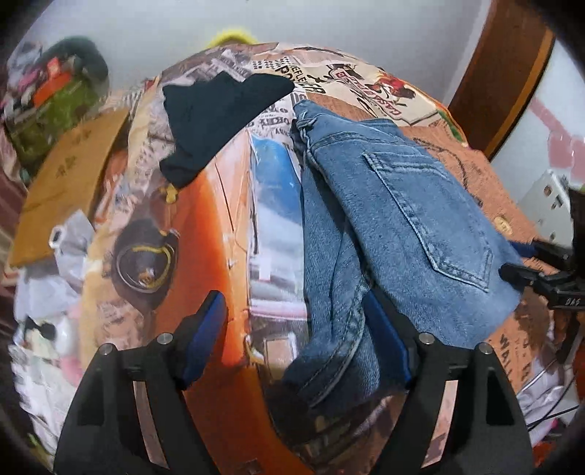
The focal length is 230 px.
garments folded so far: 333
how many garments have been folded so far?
333 garments
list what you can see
denim garment, dark folded cloth, printed bedspread, black gripper parts, brown flat item
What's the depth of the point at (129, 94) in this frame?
It's about 57.1 centimetres away.
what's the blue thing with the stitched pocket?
a denim garment
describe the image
A wrist camera view shows black gripper fingers at a blue denim garment on a colourful printed bedspread, with a dark folded cloth nearby and another black gripper at the right edge.
